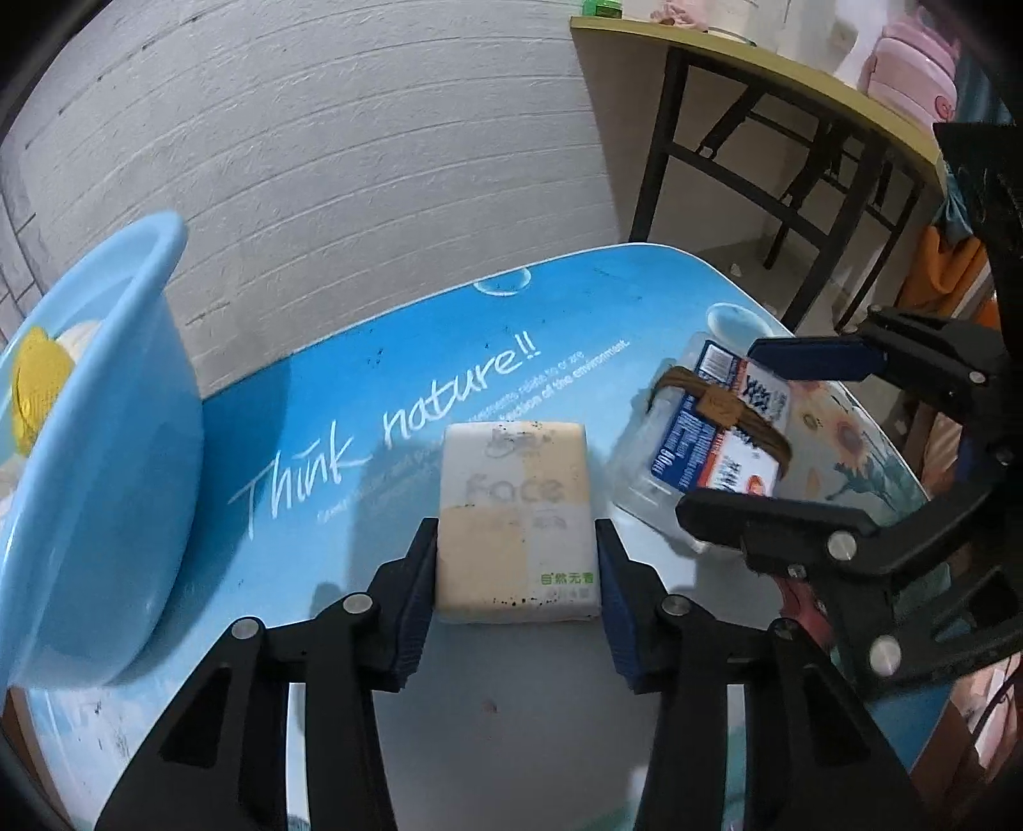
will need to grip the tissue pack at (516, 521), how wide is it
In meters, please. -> 0.04 meters or so.
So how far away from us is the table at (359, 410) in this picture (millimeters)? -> Roughly 154 millimeters.
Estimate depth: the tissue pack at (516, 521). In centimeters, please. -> 11 centimeters or so.
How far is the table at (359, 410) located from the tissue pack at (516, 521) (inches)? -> Close to 3 inches.
